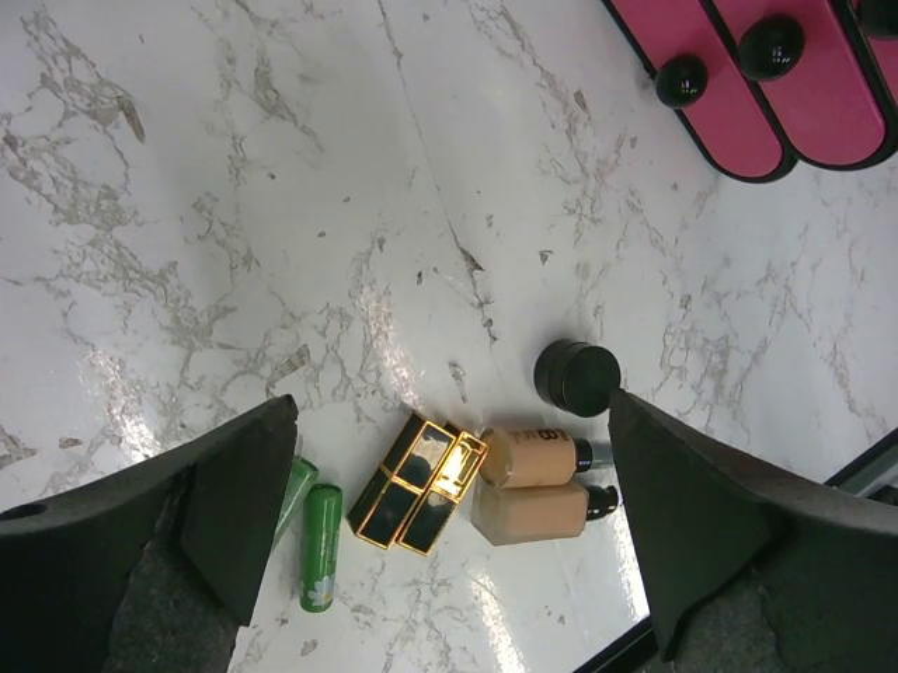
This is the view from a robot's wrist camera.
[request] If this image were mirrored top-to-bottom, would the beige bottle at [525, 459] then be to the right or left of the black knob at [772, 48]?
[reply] left
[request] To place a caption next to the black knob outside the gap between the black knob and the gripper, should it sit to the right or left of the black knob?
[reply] right
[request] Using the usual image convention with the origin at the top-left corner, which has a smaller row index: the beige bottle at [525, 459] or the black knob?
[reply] the black knob
